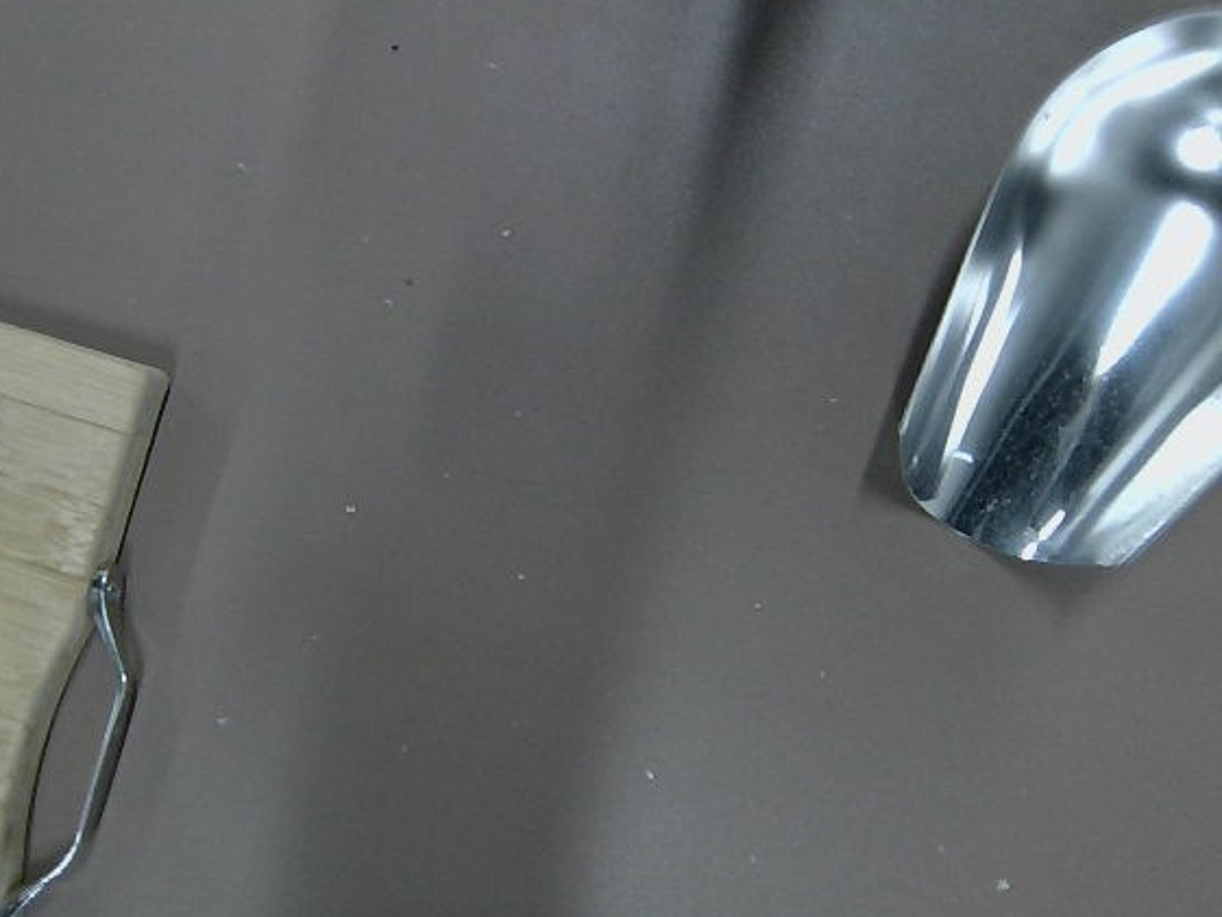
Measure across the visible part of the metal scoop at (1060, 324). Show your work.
True size ≈ 12.8 cm
Opposite edges: (1060, 83), (1060, 563)
Apparent size = 563 - 83 = 480 px
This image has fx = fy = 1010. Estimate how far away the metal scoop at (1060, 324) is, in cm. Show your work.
Distance = focal length * true size / apparent size = 1010 * 12.8 / 480 = 26.9 cm
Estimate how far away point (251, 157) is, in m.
0.317
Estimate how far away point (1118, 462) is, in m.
0.270
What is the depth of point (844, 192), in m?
0.301
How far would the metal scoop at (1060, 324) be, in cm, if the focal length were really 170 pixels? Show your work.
Distance = focal length * true size / apparent size = 170 * 12.8 / 480 = 4.5 cm
